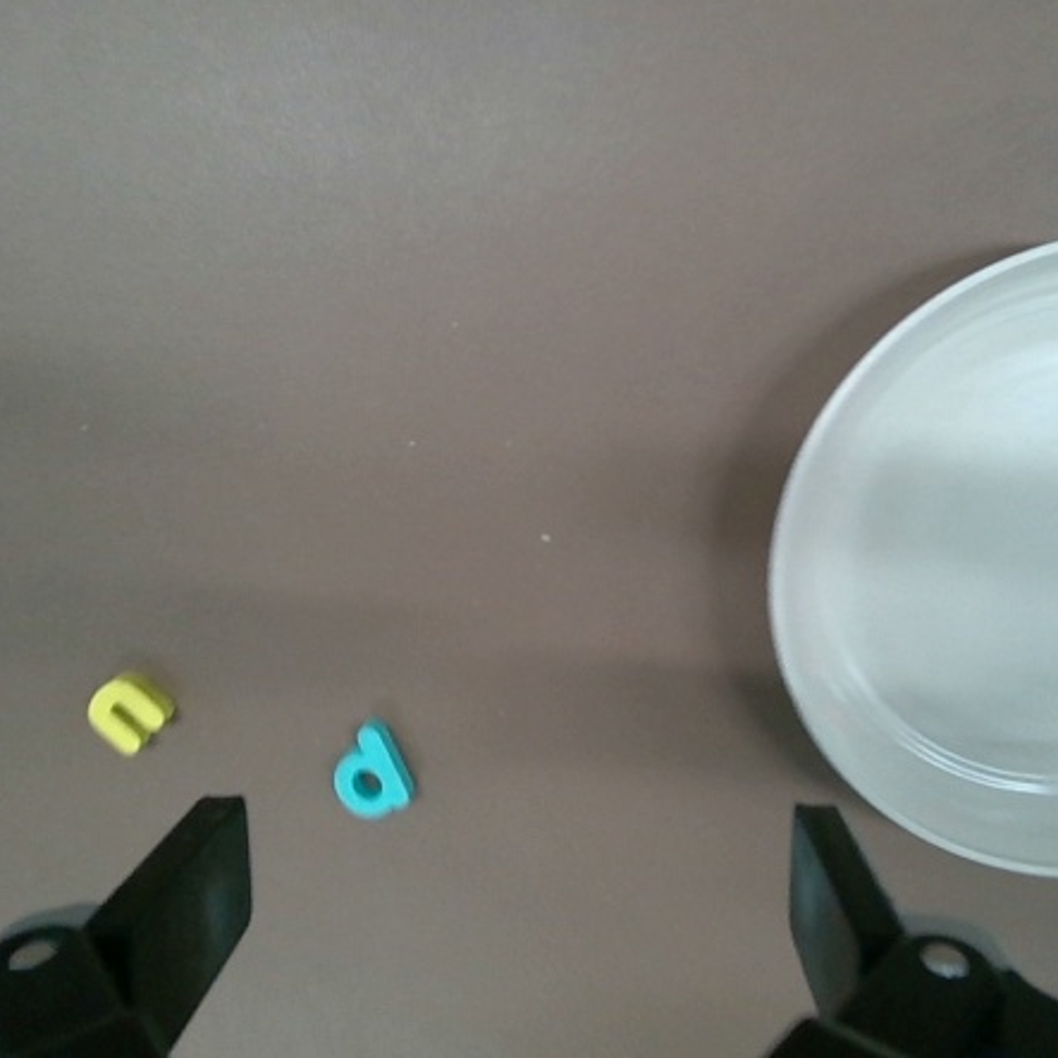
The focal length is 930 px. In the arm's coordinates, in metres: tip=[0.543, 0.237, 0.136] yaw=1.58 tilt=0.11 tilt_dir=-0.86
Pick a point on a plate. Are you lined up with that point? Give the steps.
Plate: at (1056, 567)
Spot straight below the gripper: (589, 585)
Offset right in the picture ≈ 0.149 m
Offset up in the picture ≈ 0.010 m
Picture right, in the arm's axes = (cos(yaw), sin(yaw)) = (cos(1.58), sin(1.58)) = (-0.009, 1.000)
Picture up, in the arm's axes = (-sin(yaw), cos(yaw)) = (-1.000, -0.009)
Move = offset right × picture right + offset up × picture up = 0.149 × (-0.009, 1.000) + 0.010 × (-1.000, -0.009) = (-0.011, 0.149) m
Goal = tip + move = (0.543, 0.237) + (-0.011, 0.149) = (0.532, 0.386) m
Length of the move = √((-0.011)² + 0.149²) = 0.149 m
Lined up (within 0.02 m)? 0.149 ≥ 0.02, so no
